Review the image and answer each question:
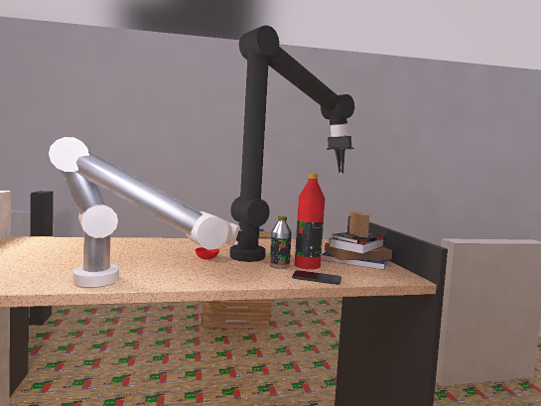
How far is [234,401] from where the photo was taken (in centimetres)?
198.2

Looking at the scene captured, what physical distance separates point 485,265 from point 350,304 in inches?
42.14

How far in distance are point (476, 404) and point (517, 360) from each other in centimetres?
50.3

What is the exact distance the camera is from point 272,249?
117.8 centimetres

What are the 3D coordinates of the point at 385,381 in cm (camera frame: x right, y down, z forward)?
(42.9, 66.4, 136.7)

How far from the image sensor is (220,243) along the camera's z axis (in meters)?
0.904

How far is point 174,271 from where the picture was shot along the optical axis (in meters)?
1.089

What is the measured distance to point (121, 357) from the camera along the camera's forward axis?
2.346 meters

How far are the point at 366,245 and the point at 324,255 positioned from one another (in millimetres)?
157

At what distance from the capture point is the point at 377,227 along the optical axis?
1.447 metres

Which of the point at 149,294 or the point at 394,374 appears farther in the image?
the point at 394,374

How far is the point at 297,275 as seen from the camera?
1088 mm

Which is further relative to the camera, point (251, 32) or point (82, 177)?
point (251, 32)

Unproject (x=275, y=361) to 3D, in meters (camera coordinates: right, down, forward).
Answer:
(0.034, 1.031, 2.392)

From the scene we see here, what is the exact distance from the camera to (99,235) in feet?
3.008

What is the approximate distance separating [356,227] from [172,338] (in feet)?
6.140

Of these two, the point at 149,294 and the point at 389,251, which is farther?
the point at 389,251
